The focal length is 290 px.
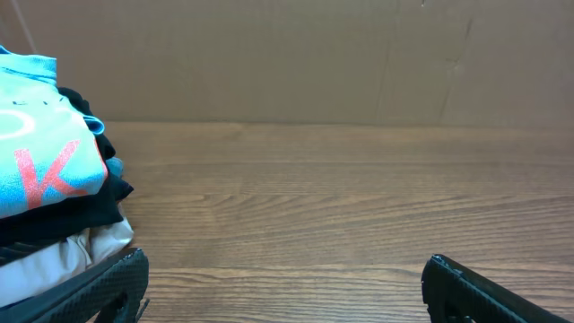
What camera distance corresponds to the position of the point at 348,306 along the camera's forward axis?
0.263 metres

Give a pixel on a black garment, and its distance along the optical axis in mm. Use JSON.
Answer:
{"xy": [81, 211], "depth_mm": 240}

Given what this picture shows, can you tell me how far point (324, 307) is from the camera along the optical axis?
262 mm

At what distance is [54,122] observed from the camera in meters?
0.217

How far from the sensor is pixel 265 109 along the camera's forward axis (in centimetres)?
60.8

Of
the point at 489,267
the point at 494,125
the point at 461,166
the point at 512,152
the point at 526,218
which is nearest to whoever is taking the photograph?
the point at 489,267

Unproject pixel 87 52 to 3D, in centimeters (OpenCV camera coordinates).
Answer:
(-37.6, -20.6, 54.1)

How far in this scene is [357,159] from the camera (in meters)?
0.499

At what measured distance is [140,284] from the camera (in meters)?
0.091

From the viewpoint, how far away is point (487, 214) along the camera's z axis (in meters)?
0.381

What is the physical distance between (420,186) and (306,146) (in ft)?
0.663

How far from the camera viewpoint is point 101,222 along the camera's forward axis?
254 millimetres

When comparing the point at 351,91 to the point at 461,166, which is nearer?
the point at 461,166

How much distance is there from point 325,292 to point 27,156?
0.258 metres

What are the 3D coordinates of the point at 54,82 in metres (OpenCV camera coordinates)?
(-0.217, -0.075, 0.268)

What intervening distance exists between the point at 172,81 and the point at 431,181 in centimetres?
50.3

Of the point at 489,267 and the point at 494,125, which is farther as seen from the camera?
the point at 494,125

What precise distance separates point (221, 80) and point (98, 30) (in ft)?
0.759
